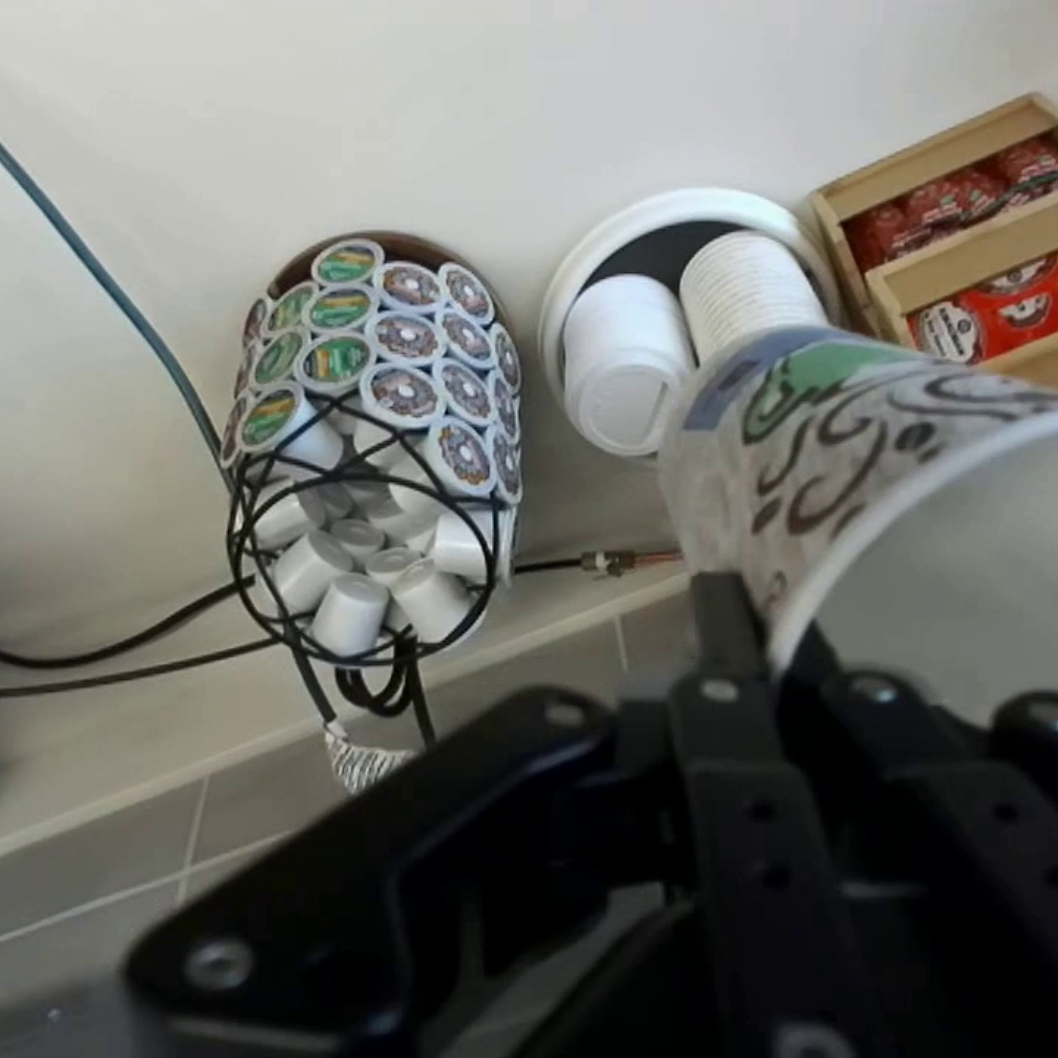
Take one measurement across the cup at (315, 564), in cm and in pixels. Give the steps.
Actual size: about 4.9 cm
Edge pixels: (279, 597), (338, 544)
Apparent size = sqrt((338 - 279)^2 + (597 - 544)^2) = 79 px
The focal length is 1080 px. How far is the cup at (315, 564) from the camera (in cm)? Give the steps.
Distance = focal length * actual size / apparent size = 1080 * 4.9 / 79 = 67.0 cm
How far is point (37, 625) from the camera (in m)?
0.993
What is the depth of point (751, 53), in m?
0.718
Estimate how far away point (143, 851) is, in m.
0.905
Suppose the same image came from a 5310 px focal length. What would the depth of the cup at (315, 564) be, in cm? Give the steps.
Distance = focal length * actual size / apparent size = 5310 * 4.9 / 79 = 329.4 cm
